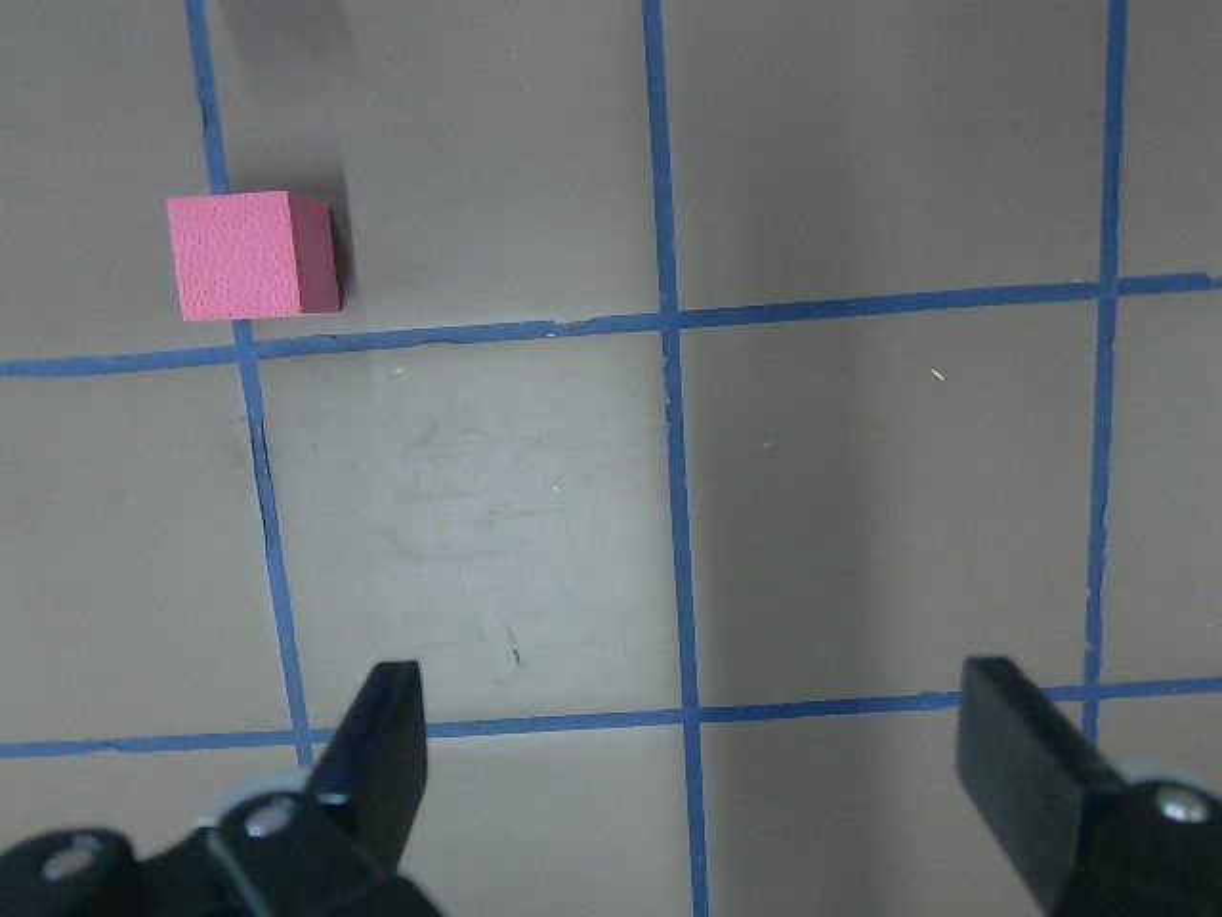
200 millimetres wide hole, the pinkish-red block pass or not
Yep
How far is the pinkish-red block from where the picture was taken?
About 436 millimetres
